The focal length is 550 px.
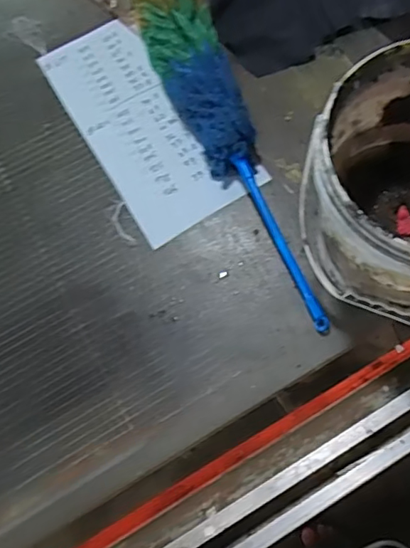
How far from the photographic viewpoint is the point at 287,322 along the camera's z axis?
62.7 cm

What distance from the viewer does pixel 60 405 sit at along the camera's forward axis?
24.75 inches

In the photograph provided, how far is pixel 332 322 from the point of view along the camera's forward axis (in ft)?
2.070

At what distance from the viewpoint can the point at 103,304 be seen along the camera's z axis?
2.178 ft

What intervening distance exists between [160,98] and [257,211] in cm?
21.4

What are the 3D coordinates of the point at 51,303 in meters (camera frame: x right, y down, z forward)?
(-0.181, 0.035, 0.672)

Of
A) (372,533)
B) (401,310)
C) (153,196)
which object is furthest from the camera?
(372,533)

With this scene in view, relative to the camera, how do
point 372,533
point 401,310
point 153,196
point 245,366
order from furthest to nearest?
point 372,533 > point 153,196 > point 245,366 > point 401,310

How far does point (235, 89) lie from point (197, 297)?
25.7 cm

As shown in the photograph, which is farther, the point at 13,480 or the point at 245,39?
the point at 245,39

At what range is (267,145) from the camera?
27.89 inches

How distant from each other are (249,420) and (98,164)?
820 mm

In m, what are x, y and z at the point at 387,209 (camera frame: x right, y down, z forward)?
(0.199, -0.070, 0.591)

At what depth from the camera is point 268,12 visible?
744mm

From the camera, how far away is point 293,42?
2.429 ft

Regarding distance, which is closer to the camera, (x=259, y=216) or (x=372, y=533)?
(x=259, y=216)

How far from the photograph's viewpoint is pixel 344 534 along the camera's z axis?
50.35 inches

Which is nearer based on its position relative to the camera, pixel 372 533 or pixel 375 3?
pixel 375 3

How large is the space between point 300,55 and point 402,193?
0.268 m

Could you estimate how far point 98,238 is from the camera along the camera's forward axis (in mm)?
689

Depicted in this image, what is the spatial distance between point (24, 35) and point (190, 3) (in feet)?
0.808

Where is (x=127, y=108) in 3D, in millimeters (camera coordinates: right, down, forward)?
(-102, -220, 752)

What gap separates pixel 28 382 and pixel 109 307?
0.123 metres
